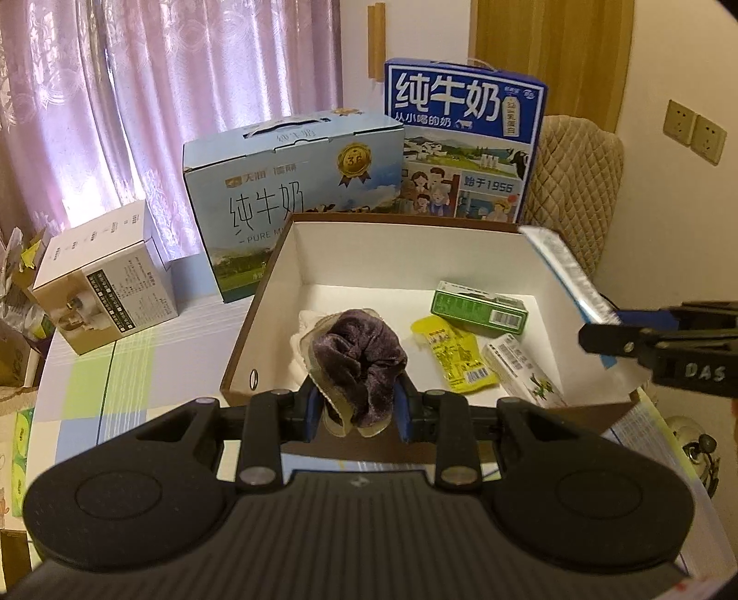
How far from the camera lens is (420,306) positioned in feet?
1.46

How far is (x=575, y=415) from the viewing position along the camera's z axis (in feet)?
0.70

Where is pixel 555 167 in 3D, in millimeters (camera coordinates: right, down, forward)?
(395, -256, 581)

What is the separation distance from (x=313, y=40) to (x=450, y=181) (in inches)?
36.19

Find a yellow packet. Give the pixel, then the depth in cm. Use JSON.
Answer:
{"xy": [452, 358], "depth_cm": 36.6}

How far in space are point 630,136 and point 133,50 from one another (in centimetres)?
153.4

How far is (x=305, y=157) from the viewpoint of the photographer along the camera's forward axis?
36.8cm

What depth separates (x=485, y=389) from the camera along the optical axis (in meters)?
0.35

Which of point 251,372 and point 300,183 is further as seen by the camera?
point 300,183

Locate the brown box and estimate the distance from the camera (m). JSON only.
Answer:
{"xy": [258, 319], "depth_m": 0.300}

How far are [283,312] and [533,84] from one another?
43.5 centimetres

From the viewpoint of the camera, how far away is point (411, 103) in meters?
0.42

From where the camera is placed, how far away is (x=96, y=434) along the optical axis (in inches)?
11.62

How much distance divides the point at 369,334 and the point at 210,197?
291 mm

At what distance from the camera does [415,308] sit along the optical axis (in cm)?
44.3

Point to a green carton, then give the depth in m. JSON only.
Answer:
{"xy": [480, 307], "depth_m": 0.382}

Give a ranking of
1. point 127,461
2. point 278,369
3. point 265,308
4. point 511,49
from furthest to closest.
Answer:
point 511,49, point 278,369, point 265,308, point 127,461

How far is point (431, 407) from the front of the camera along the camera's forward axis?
4.16 inches

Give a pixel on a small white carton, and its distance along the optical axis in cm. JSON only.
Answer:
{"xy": [524, 374], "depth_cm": 33.4}

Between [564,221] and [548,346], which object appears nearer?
[548,346]

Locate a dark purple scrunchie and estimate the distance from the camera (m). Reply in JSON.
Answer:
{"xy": [358, 367], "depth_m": 0.136}

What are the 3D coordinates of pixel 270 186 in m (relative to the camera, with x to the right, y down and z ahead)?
(-0.103, -0.124, 0.373)

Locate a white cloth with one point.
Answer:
[302, 342]
